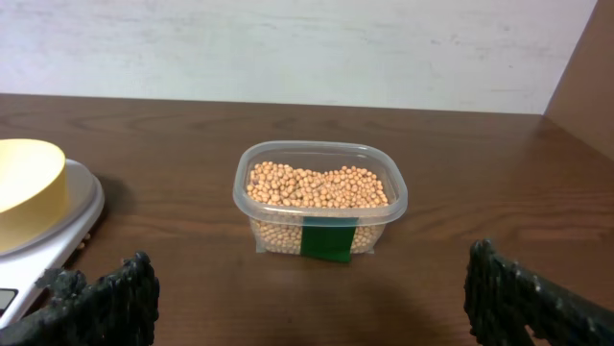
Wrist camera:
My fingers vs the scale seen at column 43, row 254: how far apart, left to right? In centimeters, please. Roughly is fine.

left: 22cm

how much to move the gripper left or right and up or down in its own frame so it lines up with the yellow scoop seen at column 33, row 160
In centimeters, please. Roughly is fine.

left: 25cm, down: 4cm

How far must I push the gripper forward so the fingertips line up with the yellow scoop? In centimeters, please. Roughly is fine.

approx. 19cm

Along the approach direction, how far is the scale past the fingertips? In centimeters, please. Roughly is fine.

approx. 14cm

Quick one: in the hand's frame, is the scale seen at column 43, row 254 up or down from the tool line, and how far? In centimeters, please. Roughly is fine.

down: 10cm

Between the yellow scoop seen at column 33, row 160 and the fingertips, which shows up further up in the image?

the yellow scoop seen at column 33, row 160

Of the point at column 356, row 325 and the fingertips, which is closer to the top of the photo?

the fingertips

